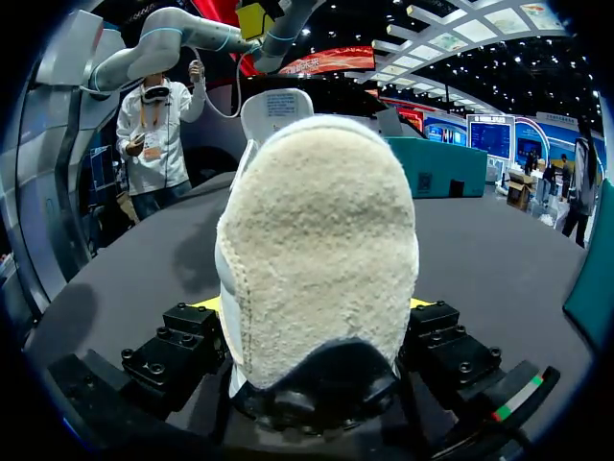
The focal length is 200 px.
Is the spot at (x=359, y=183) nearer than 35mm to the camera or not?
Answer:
no
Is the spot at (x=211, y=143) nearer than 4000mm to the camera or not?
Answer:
yes
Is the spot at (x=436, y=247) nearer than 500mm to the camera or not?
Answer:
yes
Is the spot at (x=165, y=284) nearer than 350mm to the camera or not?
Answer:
yes
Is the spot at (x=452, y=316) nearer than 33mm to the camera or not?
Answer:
no
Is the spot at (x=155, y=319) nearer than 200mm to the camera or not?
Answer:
yes
